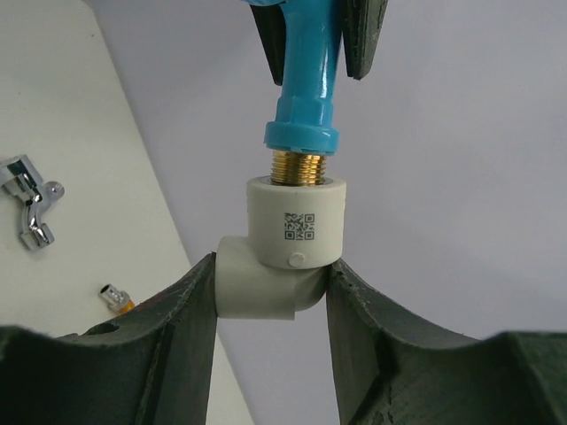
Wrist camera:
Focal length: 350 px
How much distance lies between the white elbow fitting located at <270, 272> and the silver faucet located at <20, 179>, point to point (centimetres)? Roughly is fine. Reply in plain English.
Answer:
Roughly 31 cm in a straight line.
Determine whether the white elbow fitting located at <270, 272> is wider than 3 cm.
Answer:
Yes
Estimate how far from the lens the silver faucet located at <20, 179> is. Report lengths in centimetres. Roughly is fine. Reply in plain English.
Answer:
The depth is 31 cm.
